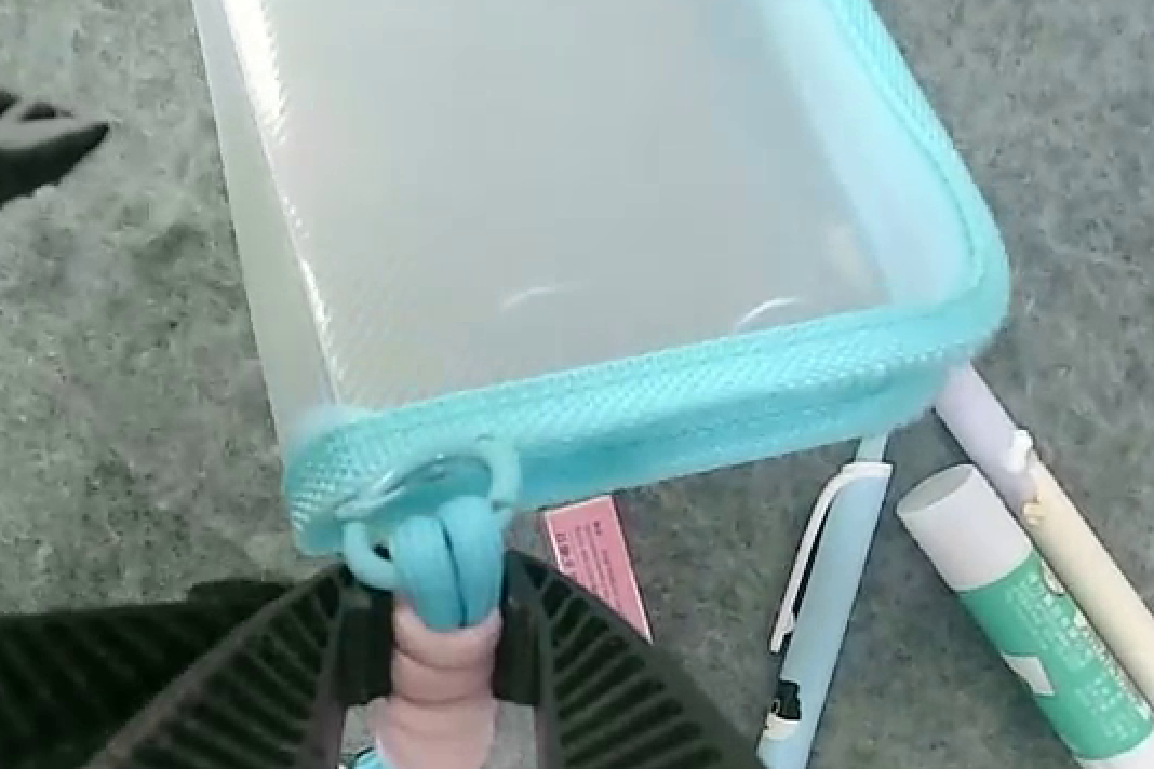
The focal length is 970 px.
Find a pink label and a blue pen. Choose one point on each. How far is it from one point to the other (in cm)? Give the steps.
Pink label: at (584, 532), depth: about 21.2 cm
Blue pen: at (811, 629), depth: about 22.3 cm
Offset in the image plane: about 5.8 cm
Depth offset = 22.3 - 21.2 = 1.1 cm
Distance = sqrt(offset in the image plane^2 + depth offset^2) = sqrt(5.8^2 + 1.1^2) = 5.9 cm
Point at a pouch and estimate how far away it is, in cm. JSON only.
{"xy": [604, 193], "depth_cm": 20.5}
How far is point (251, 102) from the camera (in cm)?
22.2
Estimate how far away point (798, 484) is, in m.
0.230
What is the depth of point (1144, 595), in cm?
23.4
